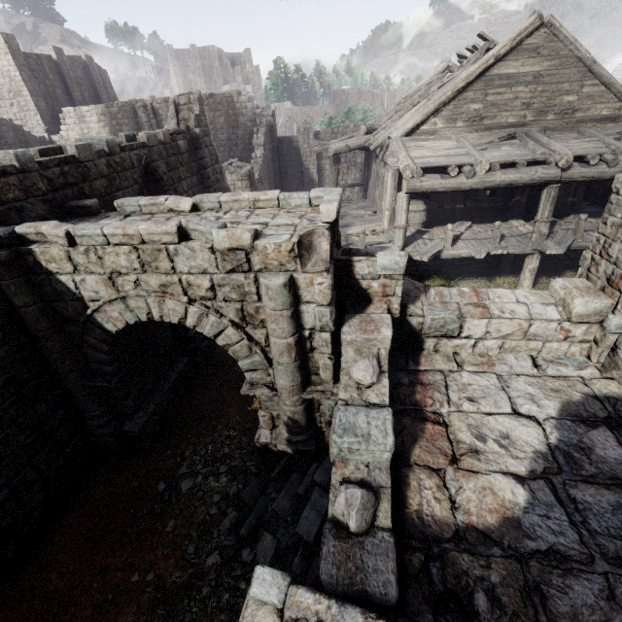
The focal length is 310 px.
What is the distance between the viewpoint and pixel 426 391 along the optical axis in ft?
17.5

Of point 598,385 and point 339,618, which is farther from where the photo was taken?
point 598,385

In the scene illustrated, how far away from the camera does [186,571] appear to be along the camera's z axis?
5062mm

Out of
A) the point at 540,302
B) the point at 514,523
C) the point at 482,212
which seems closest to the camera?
the point at 514,523

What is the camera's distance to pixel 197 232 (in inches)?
176

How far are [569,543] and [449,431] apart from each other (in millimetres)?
1628

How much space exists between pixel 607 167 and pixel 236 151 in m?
24.5

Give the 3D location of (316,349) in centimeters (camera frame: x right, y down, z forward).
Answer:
(9, 64, 517)

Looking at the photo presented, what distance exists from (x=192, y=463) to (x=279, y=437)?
215cm

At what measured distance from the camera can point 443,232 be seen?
11758 mm

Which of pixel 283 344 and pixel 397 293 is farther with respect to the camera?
pixel 397 293

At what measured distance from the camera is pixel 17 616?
15.6ft

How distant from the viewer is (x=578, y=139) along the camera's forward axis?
33.0ft

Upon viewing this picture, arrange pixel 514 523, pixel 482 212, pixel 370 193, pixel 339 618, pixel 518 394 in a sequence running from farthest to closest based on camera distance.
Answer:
pixel 370 193 → pixel 482 212 → pixel 518 394 → pixel 514 523 → pixel 339 618

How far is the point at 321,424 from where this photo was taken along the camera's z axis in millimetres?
6195

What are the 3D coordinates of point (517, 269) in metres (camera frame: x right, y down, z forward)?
(8.82, -1.76, 13.29)

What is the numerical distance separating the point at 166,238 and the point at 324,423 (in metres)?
4.36

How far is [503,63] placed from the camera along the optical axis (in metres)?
10.1

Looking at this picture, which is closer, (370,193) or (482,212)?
(482,212)

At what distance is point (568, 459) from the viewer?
416cm

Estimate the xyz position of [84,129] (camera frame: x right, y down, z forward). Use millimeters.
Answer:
(-19223, -15353, 26344)

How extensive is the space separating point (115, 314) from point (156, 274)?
1.27 meters

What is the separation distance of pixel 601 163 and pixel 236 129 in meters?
24.2
